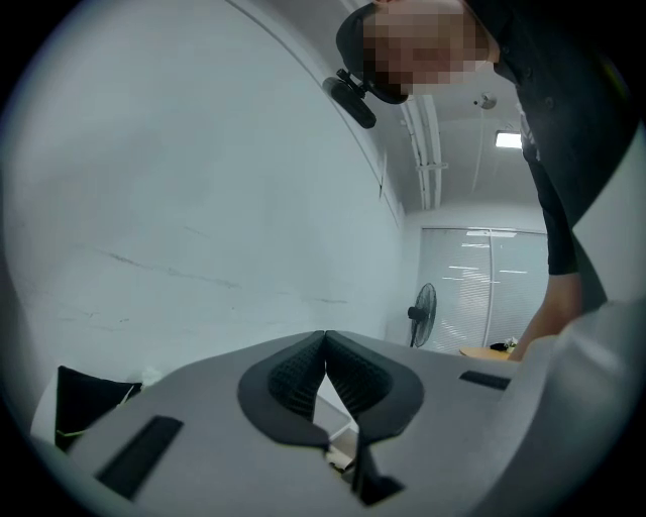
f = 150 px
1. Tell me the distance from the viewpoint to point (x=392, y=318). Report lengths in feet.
7.3
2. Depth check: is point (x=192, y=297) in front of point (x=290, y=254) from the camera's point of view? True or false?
True
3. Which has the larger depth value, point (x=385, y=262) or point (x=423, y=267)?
point (x=423, y=267)
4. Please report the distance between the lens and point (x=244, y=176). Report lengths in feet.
1.3
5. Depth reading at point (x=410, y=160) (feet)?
6.0
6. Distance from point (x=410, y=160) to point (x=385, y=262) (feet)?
5.3
